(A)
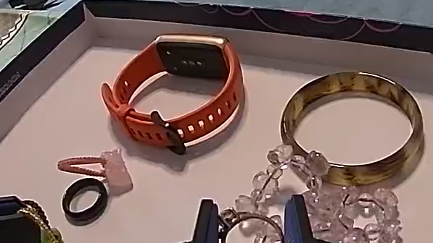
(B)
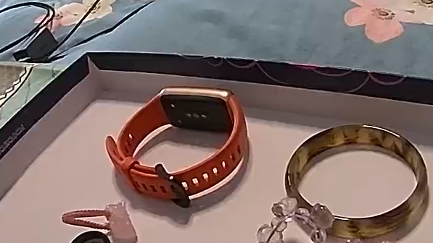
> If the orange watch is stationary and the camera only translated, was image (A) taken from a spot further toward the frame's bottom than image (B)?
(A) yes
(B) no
(A)
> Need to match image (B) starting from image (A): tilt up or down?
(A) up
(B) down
(A)
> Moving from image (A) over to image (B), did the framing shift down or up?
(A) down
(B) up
(B)
